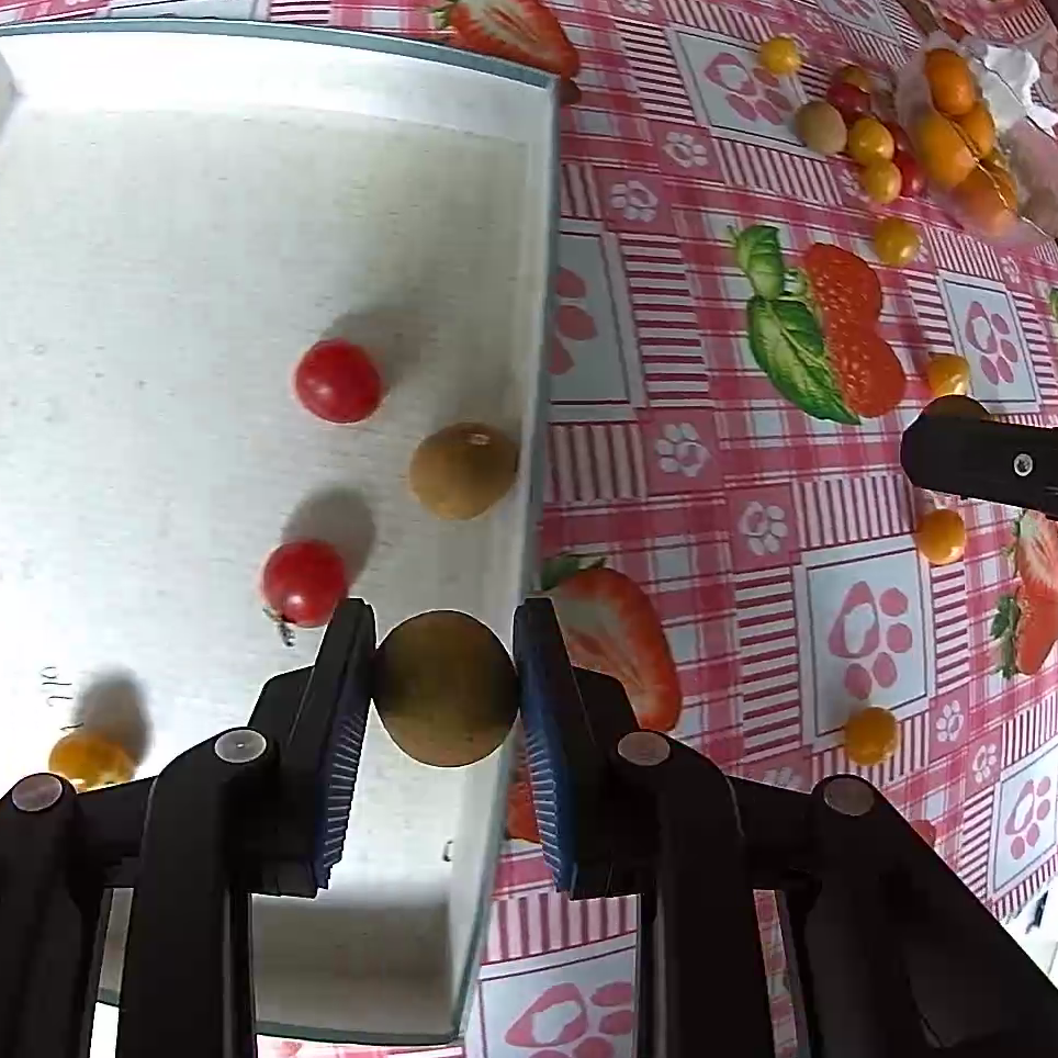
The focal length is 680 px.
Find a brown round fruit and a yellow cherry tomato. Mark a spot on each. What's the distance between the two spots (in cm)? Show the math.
Brown round fruit: at (440, 673), depth ≈ 11.0 cm
Yellow cherry tomato: at (898, 242), depth ≈ 23.9 cm
Difference in the image plane ≈ 23.6 cm
Depth difference = 23.9 - 11.0 = 12.9 cm
Total distance = sqrt(difference in the image plane^2 + depth difference^2) = sqrt(23.6^2 + 12.9^2) = 26.9 cm
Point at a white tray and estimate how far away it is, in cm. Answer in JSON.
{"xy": [130, 217], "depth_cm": 19.7}
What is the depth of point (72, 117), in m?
0.204
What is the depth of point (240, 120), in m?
0.213
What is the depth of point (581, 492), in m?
0.206
